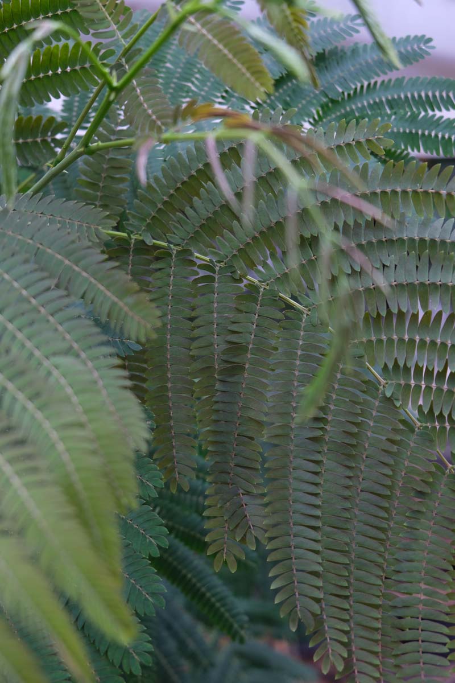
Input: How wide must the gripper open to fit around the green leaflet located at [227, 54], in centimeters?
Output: About 2 centimeters.
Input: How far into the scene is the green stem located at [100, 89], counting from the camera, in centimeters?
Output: Maybe 41 centimeters.
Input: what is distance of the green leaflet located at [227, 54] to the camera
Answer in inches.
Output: Depth: 15 inches.
